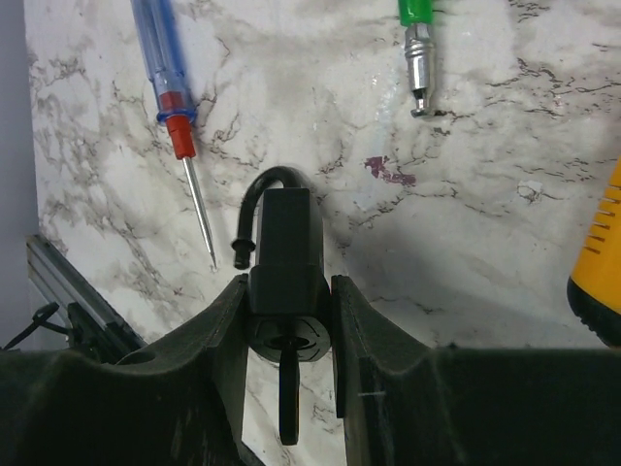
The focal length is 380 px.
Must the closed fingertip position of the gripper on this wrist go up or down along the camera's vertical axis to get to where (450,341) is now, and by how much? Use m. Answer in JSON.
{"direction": "down", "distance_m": 0.024}

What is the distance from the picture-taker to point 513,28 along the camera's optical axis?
0.409 ft

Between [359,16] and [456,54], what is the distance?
0.160 feet

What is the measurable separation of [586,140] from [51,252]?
0.60 metres

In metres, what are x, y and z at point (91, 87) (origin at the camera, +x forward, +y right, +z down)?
(0.349, -0.206, -0.137)

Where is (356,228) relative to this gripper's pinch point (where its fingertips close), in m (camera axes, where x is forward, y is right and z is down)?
(0.028, 0.026, -0.023)

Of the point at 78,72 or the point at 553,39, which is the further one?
the point at 78,72

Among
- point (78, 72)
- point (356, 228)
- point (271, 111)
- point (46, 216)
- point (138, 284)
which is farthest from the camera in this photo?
point (46, 216)

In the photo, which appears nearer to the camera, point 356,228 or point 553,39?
point 553,39

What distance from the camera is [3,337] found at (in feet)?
1.96

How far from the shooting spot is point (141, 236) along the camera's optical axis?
0.32m

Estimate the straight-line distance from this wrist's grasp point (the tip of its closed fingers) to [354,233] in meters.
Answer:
0.04

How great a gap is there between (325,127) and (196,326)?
119 millimetres

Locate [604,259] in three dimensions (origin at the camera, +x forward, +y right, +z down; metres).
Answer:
(0.100, 0.077, 0.006)

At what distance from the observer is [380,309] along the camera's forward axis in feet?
0.57

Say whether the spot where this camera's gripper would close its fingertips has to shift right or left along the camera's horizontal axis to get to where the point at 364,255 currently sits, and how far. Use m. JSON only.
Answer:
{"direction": "right", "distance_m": 0.029}

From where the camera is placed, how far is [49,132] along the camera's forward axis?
448mm

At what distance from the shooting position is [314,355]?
0.456ft

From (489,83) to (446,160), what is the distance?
0.098ft

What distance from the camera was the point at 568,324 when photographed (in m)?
0.13

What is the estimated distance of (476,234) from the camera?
0.14 meters

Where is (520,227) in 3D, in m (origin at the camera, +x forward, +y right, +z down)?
(0.132, 0.072, -0.003)

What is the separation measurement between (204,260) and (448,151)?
0.599ft

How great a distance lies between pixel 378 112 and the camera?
0.530 feet

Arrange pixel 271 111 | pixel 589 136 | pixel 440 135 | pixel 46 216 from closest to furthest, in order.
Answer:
pixel 589 136 < pixel 440 135 < pixel 271 111 < pixel 46 216

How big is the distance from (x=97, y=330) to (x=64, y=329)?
0.10m

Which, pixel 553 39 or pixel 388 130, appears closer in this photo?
pixel 553 39
